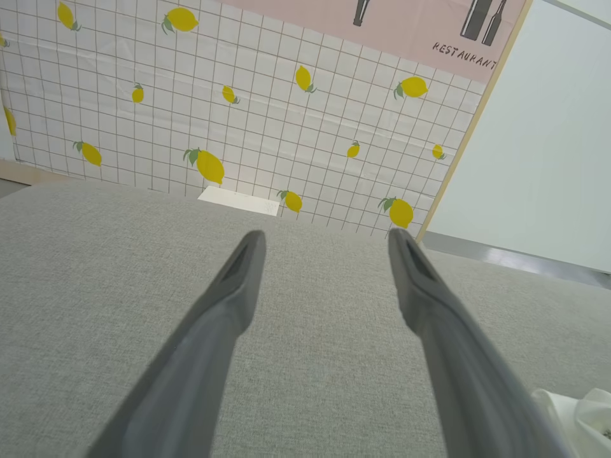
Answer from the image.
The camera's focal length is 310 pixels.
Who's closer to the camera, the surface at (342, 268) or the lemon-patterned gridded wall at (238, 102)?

the surface at (342, 268)

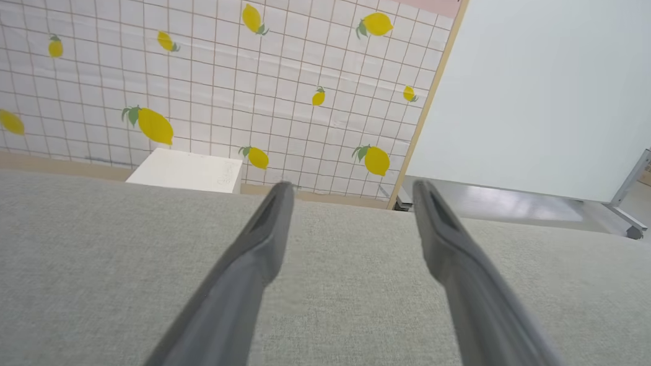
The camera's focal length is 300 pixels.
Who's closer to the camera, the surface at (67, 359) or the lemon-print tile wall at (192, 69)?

the surface at (67, 359)

